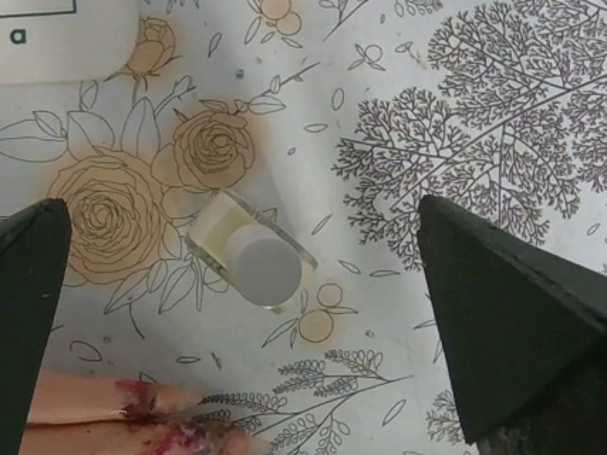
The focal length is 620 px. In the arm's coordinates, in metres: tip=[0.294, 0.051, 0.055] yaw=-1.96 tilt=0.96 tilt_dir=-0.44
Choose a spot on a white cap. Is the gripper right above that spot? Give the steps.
White cap: pixel (262, 258)
Spot straight below the gripper: (235, 209)
Error right in the image ≈ 0.007 m
Error up in the image ≈ -0.014 m
Image right, in the arm's axes = (cos(yaw), sin(yaw)) = (cos(-1.96), sin(-1.96)) = (-0.379, -0.925)
Image up, in the arm's axes = (-sin(yaw), cos(yaw)) = (0.925, -0.379)
Move = error right × image right + error up × image up = 0.007 × (-0.379, -0.925) + (-0.014) × (0.925, -0.379) = (-0.016, -0.001) m
New position = tip + move = (0.294, 0.051) + (-0.016, -0.001) = (0.278, 0.050) m
Length of the move = √((-0.016)² + (-0.001)²) = 0.016 m
Lined up (within 0.02 m)? 0.016 < 0.02, so yes
